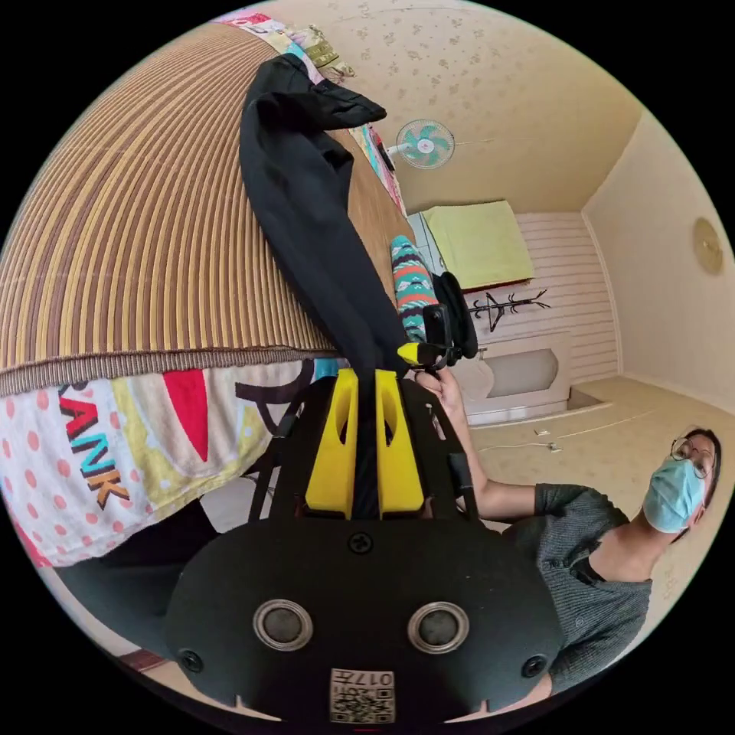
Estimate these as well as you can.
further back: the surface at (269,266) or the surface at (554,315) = The surface at (554,315)
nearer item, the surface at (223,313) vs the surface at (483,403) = The surface at (223,313)
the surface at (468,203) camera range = 1.48 meters
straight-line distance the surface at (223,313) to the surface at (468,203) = 2.26 meters
